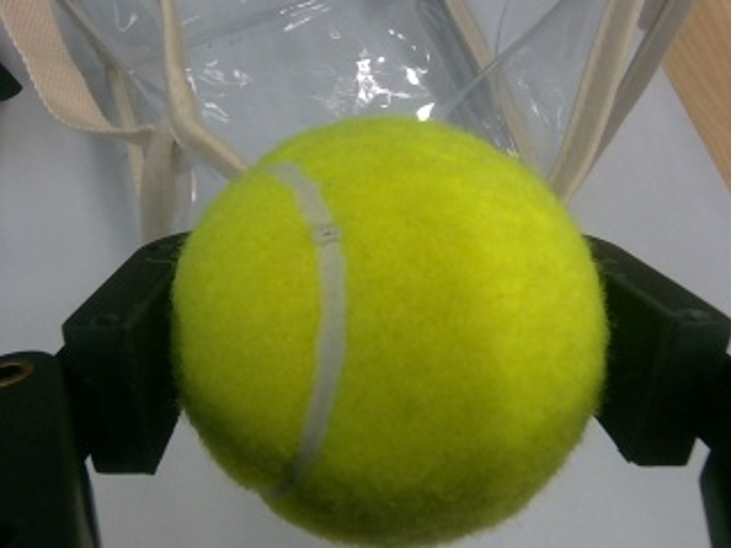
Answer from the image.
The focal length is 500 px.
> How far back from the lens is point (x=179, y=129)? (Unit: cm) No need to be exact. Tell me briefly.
Estimated at 12 cm.
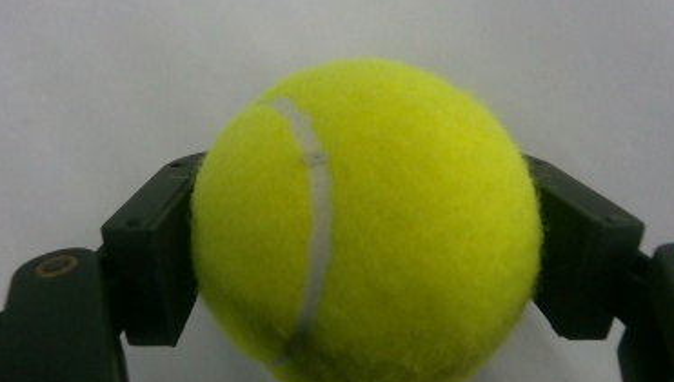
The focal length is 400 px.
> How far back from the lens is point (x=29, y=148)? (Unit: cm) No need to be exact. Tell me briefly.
Estimated at 12 cm.
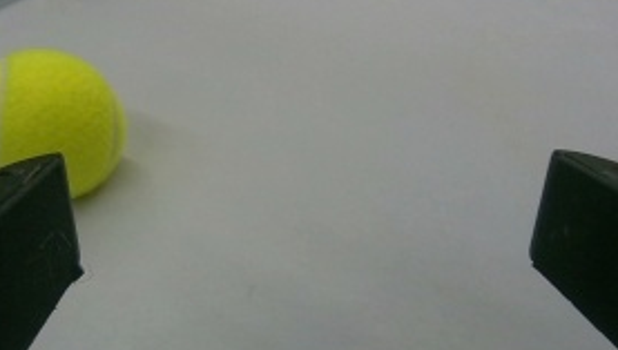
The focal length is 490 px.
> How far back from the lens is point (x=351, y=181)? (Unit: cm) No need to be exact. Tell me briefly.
Estimated at 23 cm.
